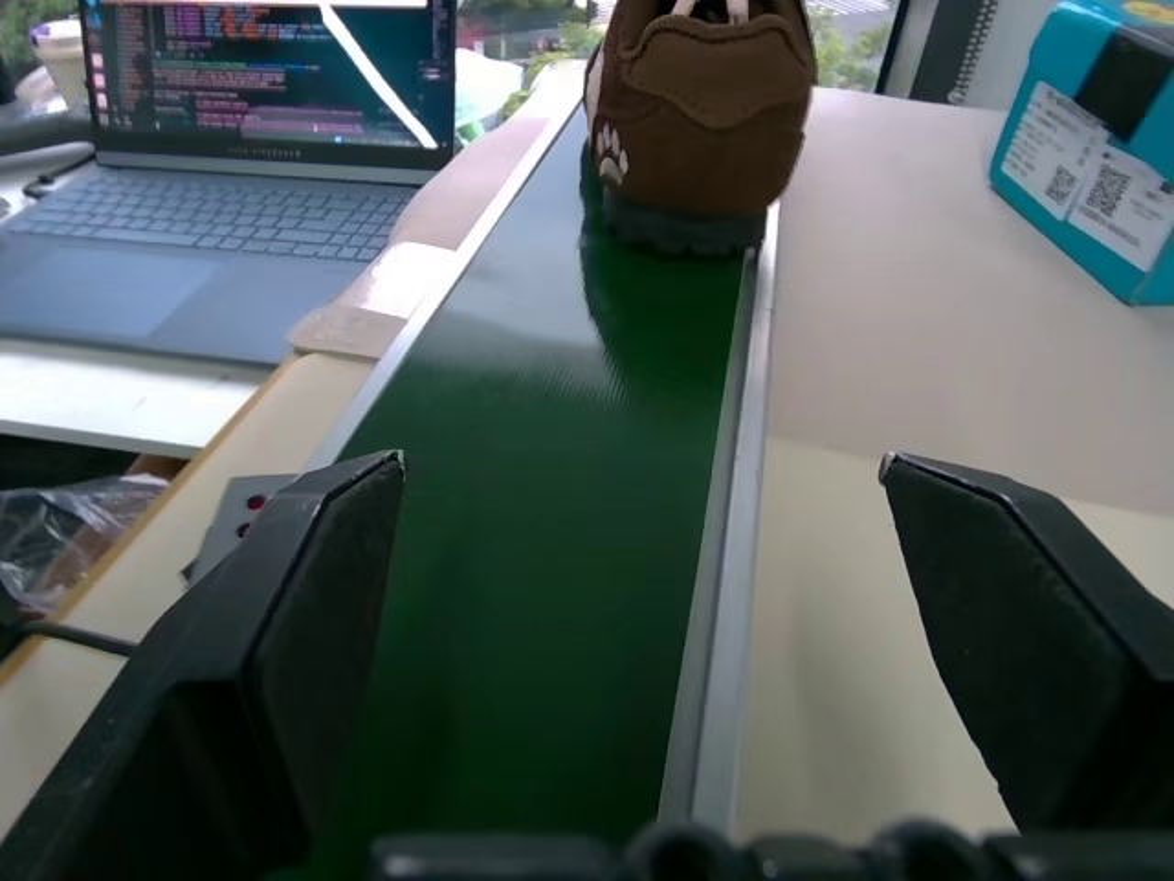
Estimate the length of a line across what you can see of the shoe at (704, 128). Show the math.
Actual size ≈ 6.2 cm
Endpoints: (587, 128), (802, 128)
Apparent size = 802 − 587 = 215 px
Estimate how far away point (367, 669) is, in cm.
8.8
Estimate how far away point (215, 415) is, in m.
0.364
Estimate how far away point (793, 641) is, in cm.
19.3
